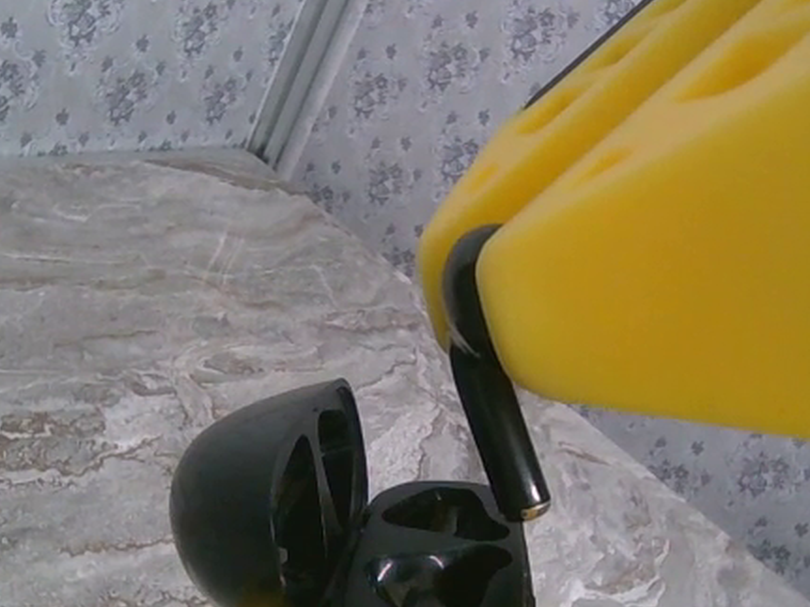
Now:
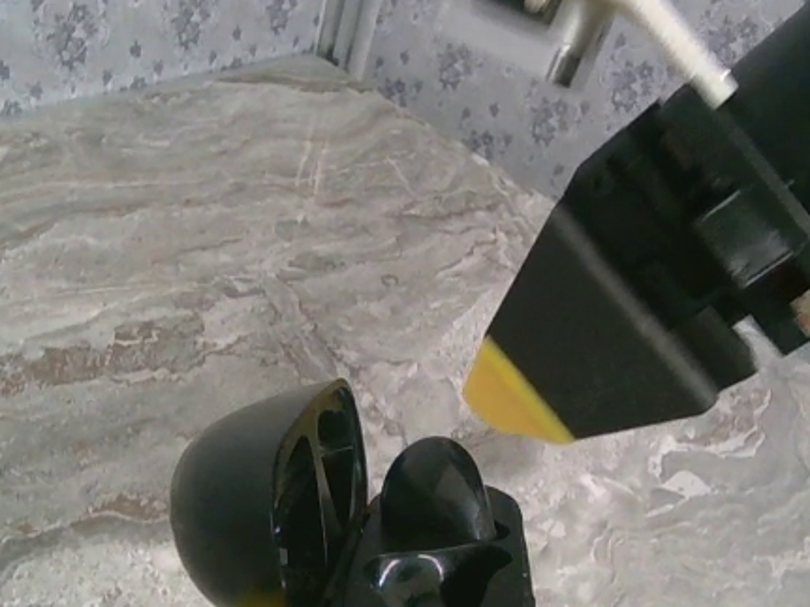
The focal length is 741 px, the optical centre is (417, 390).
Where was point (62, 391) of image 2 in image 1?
out of view
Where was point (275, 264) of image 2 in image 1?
[189, 362]
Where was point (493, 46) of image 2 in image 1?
moved
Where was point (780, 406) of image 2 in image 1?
[678, 556]
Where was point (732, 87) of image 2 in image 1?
moved
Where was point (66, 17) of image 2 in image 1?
out of view
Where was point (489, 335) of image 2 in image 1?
moved
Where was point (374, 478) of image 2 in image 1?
out of view
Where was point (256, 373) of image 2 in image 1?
[160, 483]
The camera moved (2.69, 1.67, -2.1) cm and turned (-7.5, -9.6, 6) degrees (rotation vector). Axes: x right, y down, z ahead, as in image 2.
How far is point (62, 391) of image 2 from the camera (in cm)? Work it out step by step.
Same point in image 1: out of view, so can't triangulate
Depth by eye ≈ 36.3 cm
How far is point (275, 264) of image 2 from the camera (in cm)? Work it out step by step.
Same point in image 1: (189, 362)
Lens distortion: small
Corrected for the turn = (189, 362) rotated by (7.5, 9.6, -6) degrees = (311, 284)
Shift in x = 311 - 275 = 36 px
Pixels from centre = 311 - 417 = -106 px
Depth = (focal length * move right - pixels from centre * move ahead) / shift = (741 * 2.69 - (-106) * (-2.1)) / 36 = (1993.29 - 222.6) / 36 = 1770.69 / 36 = 49.2 cm
